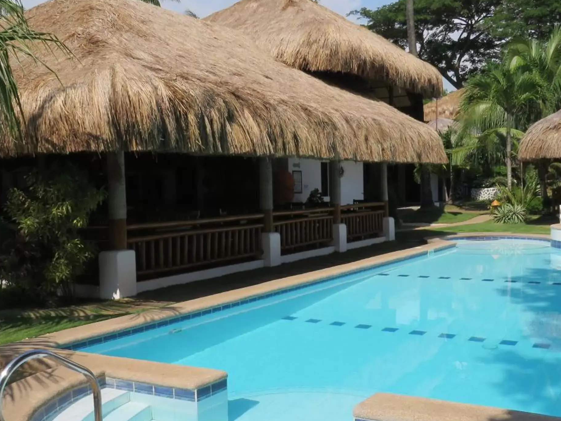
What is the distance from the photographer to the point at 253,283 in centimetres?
970

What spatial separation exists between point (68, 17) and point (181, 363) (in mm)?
5767

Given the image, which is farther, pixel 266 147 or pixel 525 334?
pixel 266 147

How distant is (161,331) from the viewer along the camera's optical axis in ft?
23.9

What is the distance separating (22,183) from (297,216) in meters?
4.99

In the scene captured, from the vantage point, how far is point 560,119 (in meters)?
18.4

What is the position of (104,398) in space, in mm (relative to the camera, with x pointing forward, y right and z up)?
(4931, -1293, -1386)

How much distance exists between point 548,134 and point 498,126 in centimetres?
229

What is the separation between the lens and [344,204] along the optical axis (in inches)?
590

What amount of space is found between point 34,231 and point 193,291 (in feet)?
7.58

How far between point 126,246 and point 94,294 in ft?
2.47

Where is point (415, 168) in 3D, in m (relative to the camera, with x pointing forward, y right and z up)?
(23.92, 4.89, 1.51)

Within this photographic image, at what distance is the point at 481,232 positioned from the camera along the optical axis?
16789 millimetres

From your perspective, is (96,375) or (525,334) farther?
(525,334)

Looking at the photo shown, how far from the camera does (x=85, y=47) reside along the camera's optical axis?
8713 mm

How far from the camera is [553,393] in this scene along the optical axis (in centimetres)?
535

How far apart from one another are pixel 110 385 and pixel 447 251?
35.1 ft

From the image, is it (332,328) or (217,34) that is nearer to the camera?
(332,328)

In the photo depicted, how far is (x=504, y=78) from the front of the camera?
62.3 ft

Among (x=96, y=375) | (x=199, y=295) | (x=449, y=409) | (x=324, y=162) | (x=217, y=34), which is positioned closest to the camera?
(x=449, y=409)

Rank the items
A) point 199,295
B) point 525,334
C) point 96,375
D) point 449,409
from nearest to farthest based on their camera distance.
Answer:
point 449,409
point 96,375
point 525,334
point 199,295

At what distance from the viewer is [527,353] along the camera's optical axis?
6523 mm

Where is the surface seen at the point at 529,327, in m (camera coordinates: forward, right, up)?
(7.58, 2.92, -1.36)
